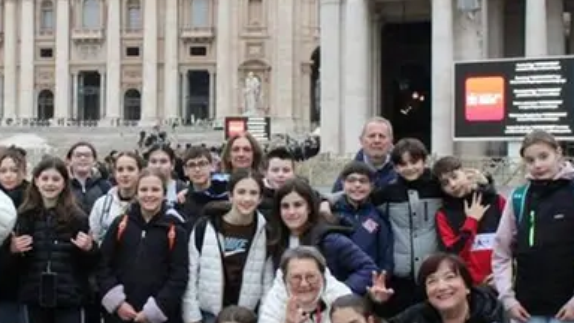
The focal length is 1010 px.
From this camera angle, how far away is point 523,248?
21.5 feet

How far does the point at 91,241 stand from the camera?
7.12 metres

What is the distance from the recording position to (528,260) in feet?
21.4

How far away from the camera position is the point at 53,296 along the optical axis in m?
7.06

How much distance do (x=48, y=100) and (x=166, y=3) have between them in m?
11.2

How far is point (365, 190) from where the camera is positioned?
23.3ft

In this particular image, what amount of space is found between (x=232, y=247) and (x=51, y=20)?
218ft

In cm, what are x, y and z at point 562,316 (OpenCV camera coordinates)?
(168, 95, 644)

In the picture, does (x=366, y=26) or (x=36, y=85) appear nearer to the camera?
(x=366, y=26)

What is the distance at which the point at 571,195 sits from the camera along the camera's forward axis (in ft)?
21.5

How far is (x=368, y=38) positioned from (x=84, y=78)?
44714 millimetres

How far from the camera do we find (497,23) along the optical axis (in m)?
30.1

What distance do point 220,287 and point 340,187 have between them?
2080 millimetres

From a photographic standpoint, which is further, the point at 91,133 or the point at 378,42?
the point at 91,133

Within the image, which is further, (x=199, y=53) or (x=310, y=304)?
(x=199, y=53)

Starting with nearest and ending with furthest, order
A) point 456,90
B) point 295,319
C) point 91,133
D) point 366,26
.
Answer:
point 295,319
point 456,90
point 366,26
point 91,133

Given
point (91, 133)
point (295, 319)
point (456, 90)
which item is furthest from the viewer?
point (91, 133)

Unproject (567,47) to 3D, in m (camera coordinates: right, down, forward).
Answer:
(8.54, -3.53, 31.98)

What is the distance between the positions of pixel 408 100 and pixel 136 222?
28.6 metres

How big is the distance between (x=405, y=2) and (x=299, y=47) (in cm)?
3771

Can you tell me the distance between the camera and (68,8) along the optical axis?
6930 centimetres

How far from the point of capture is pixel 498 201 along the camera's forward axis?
7.18 metres

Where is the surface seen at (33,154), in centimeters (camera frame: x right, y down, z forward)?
(-1056, -27, 4121)
